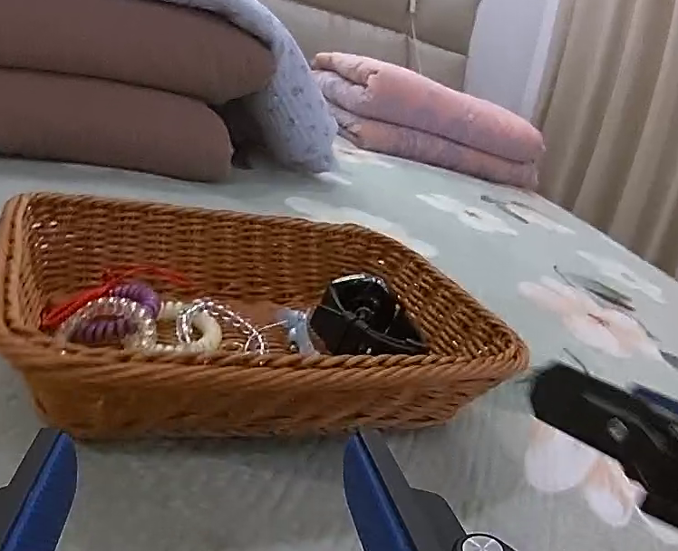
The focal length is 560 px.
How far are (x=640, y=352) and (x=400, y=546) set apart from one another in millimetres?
631

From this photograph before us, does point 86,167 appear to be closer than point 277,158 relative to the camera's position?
Yes

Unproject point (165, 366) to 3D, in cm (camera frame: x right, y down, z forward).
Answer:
(-6.3, 3.4, 19.7)

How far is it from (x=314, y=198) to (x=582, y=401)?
2.088ft

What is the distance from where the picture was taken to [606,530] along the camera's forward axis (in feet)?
0.94

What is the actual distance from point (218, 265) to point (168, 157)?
1.083 ft

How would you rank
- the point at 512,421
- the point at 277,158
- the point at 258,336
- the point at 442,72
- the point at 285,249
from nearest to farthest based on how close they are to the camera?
the point at 258,336 → the point at 512,421 → the point at 285,249 → the point at 277,158 → the point at 442,72

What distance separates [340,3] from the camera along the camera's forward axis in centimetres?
176.4

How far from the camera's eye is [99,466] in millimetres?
217

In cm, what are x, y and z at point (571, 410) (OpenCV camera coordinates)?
(7.1, 3.9, 15.5)

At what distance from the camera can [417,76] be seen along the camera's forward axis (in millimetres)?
1407

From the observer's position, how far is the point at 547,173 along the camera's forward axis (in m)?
2.27

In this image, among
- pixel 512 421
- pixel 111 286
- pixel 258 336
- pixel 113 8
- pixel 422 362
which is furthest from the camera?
pixel 113 8

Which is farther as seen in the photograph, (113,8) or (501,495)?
(113,8)

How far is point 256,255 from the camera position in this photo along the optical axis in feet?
1.30

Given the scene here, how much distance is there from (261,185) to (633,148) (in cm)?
168.0

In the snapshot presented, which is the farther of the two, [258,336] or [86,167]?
[86,167]

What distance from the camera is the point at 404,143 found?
4.591ft

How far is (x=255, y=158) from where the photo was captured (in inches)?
35.34

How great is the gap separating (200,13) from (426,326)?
0.50 metres

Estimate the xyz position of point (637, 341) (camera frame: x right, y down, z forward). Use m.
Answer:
(0.383, 0.077, 0.634)

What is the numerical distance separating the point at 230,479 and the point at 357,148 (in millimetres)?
1209

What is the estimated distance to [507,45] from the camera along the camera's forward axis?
2.26 m
